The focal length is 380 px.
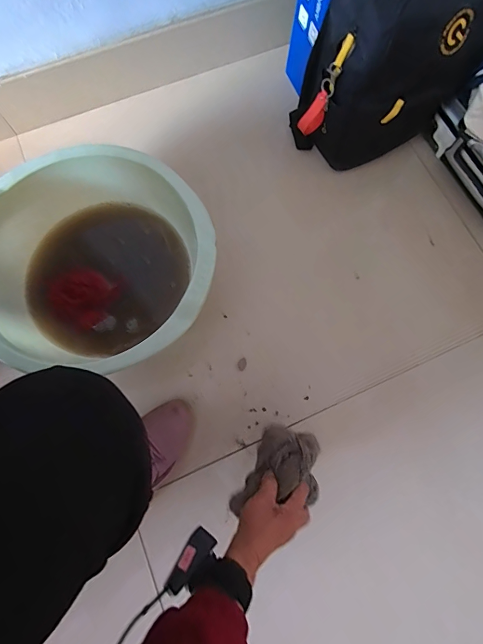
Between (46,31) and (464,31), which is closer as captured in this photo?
(464,31)

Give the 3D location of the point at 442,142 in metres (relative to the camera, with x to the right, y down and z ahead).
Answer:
(0.404, -0.364, 0.743)

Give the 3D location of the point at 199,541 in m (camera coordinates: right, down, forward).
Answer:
(-0.051, 0.260, 0.494)

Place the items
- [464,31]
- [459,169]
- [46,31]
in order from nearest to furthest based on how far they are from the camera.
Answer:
[464,31] → [46,31] → [459,169]

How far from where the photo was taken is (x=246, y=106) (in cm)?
87.6

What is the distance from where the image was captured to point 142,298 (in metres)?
0.682

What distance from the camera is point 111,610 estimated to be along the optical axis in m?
0.643

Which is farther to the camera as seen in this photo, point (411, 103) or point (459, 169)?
point (459, 169)

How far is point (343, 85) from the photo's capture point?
0.585 meters

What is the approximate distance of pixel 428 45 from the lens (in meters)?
0.515

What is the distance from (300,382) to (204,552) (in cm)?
30.8

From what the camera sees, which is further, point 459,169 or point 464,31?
point 459,169

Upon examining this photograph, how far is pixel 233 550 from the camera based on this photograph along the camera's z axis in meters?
0.487

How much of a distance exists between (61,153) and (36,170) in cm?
4.9

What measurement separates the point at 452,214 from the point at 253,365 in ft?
1.619

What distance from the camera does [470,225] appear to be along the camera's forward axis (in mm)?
742

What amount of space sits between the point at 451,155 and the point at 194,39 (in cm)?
57.3

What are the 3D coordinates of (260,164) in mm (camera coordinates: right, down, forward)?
(48, -417, 968)

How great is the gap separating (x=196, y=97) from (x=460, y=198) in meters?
0.621

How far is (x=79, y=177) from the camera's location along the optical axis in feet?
2.075

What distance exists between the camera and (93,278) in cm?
66.7

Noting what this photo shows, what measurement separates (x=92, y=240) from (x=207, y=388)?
333mm

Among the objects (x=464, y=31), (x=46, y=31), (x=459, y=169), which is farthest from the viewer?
(x=459, y=169)
